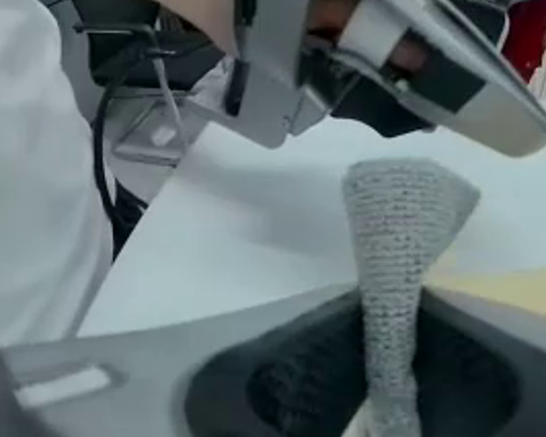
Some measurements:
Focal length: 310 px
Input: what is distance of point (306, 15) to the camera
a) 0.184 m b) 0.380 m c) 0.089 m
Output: c) 0.089 m
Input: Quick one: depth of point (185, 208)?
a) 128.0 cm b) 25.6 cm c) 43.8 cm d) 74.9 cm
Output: b) 25.6 cm
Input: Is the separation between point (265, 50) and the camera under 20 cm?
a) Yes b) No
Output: a) Yes
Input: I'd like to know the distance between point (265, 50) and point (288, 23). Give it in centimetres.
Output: 1.5 cm
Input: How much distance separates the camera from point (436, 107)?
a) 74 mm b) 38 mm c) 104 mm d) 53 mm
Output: c) 104 mm
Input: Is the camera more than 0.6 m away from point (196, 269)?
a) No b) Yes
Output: a) No
